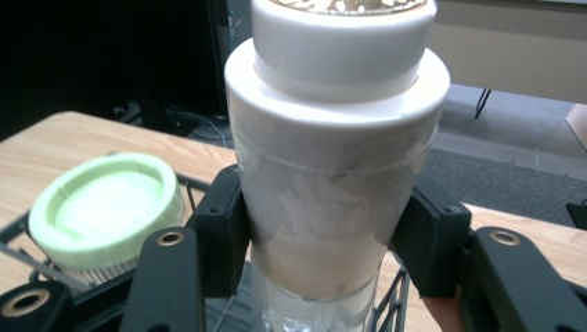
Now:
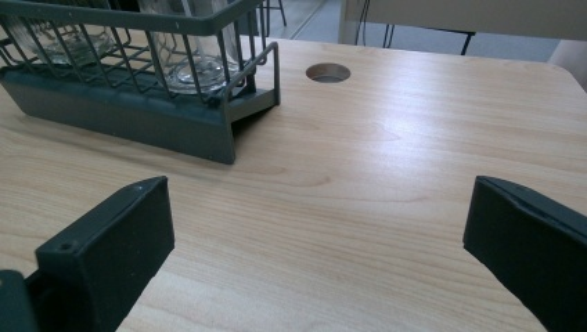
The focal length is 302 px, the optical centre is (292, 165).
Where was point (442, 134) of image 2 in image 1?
out of view
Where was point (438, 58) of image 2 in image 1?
[539, 232]
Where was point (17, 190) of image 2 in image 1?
out of view
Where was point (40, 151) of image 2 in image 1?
out of view
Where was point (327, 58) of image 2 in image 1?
hidden
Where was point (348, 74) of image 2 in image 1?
hidden
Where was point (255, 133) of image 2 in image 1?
out of view
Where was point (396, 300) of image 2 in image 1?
out of view
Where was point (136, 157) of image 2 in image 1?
out of view
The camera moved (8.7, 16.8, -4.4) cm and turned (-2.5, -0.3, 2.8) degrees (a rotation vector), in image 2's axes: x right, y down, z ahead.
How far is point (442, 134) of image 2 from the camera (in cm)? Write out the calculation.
Same point in image 1: out of view, so can't triangulate
Depth ≈ 24.7 cm
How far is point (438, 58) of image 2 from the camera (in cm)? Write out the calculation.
Same point in image 1: (539, 232)
Lens distortion: small
Corrected for the turn = (539, 232) rotated by (2.5, 0.3, -2.8) degrees = (542, 206)
Shift in y = 206 − 58 = 148 px
Pixels from centre = 206 − 165 = 41 px
Depth = (focal length × move down − pixels from centre × move ahead) / shift = (302 × 16.8 − 41 × (-4.4)) / 148 = (5073.6 − (-180.4)) / 148 = 5254 / 148 = 35.5 cm
